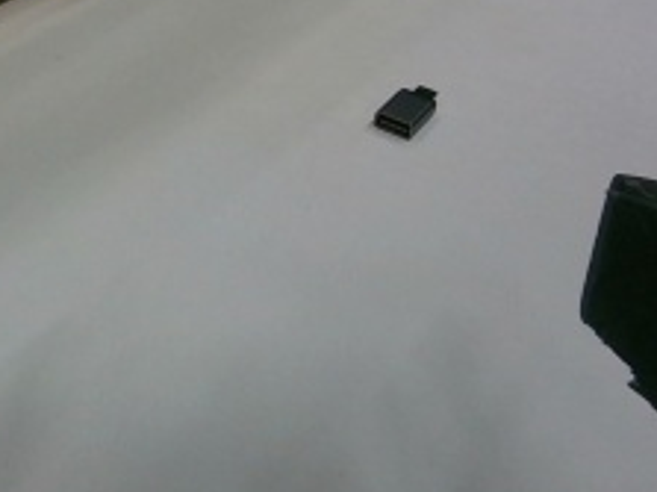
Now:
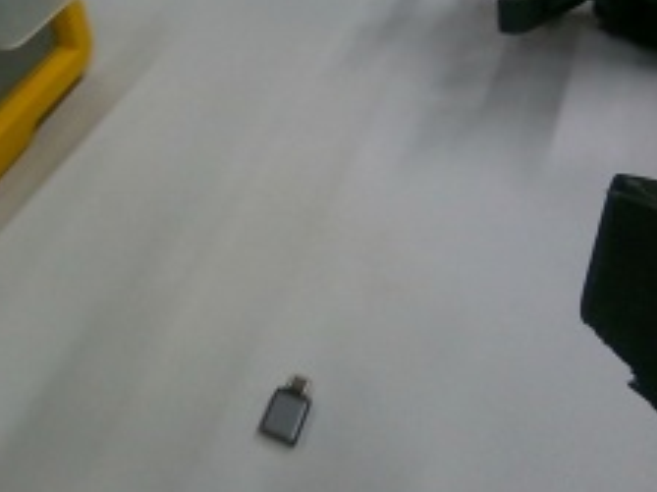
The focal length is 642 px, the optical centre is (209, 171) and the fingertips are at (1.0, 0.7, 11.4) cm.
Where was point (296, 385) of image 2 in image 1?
[421, 90]
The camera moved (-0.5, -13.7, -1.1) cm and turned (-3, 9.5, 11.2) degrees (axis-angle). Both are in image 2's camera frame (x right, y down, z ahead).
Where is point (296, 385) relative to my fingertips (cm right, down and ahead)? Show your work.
Match in image 1: (421, 90)
Lens distortion: small
Corrected for the turn = (421, 90) rotated by (3, -9.5, -11.2) degrees = (288, 31)
Shift in y = 31 - 385 = -354 px
Pixels from centre = 31 - 171 = -140 px
Depth = (focal length * move down - pixels from centre * move ahead) / shift = (642 * (-13.7) - (-140) * (-1.1)) / (-354) = (-8795.4 - 154) / (-354) = -8949.4 / (-354) = 25.3 cm
Right of the camera = (x - centre x) * depth / focal length = (296 - 209) * 25.3 / 642 = 3.4 cm
Down from the camera = (y - centre y) * depth / focal length = (385 - 171) * 25.3 / 642 = 8.4 cm
Offset = (right, down, depth) - fingertips = (3.4, 8.4, 25.3) - (1.0, 0.7, 11.4) = (2.4, 7.7, 13.9) cm
If I closed now, would that point be between the fingertips? no
